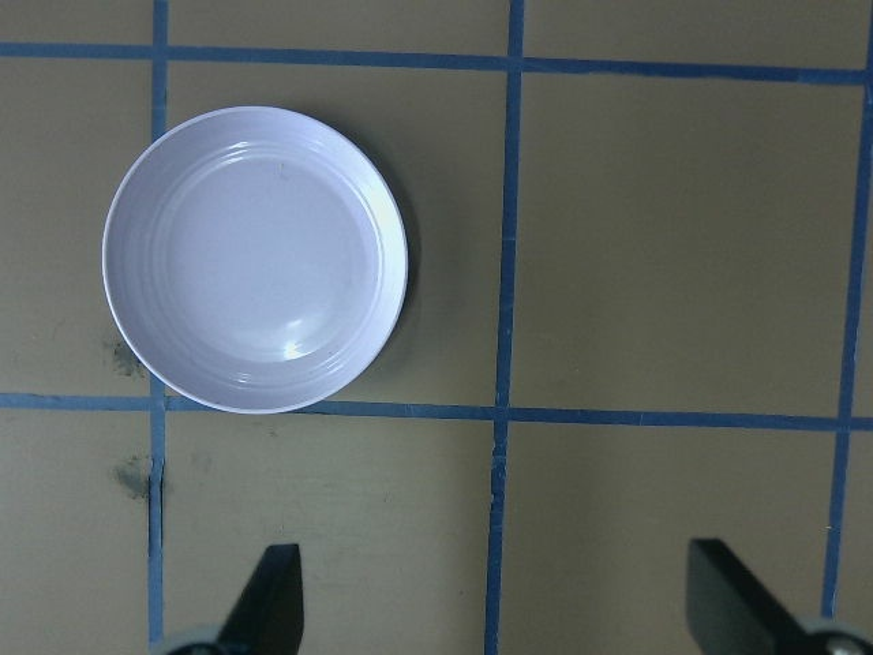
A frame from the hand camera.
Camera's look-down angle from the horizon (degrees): 86 deg
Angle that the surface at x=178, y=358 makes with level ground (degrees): 43 deg
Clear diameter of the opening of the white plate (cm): 18.8 cm
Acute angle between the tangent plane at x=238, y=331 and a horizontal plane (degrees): 2 deg
